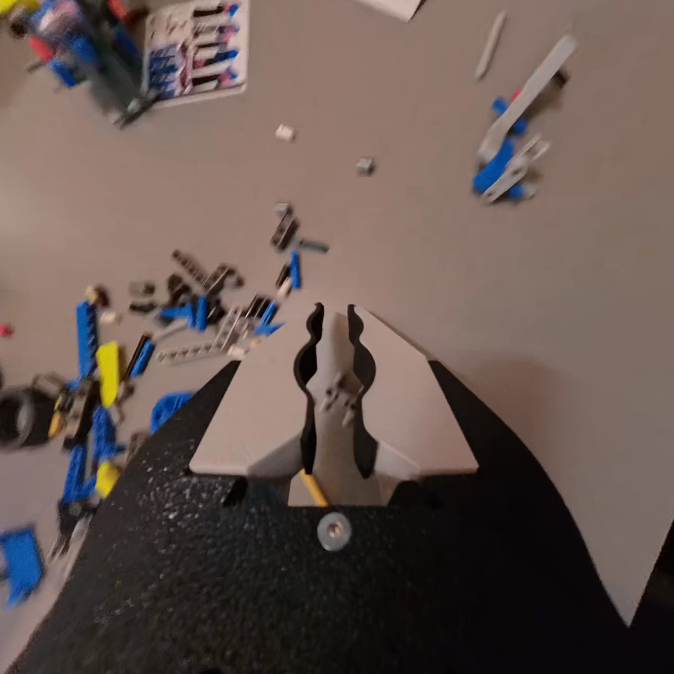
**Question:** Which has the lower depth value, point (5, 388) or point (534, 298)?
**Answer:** point (534, 298)

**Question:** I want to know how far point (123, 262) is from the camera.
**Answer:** 20.2 cm

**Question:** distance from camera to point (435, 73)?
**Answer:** 17.8 cm

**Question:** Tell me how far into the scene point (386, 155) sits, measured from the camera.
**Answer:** 17.8 cm

